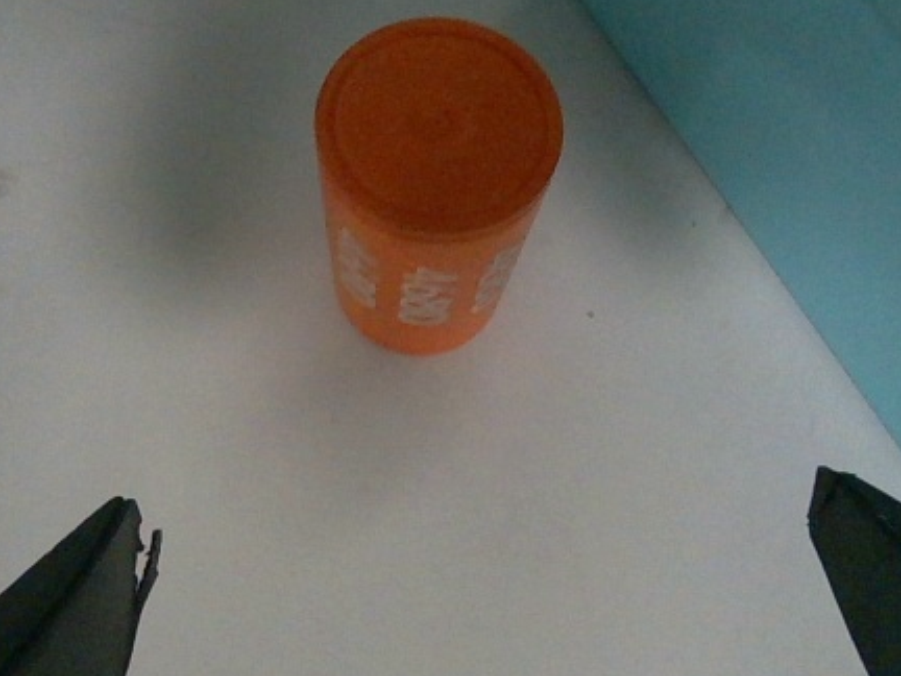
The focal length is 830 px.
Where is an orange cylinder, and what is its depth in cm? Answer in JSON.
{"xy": [439, 115], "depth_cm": 14.9}
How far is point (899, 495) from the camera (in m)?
0.207
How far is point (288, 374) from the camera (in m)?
0.217
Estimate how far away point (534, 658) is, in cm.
19.8
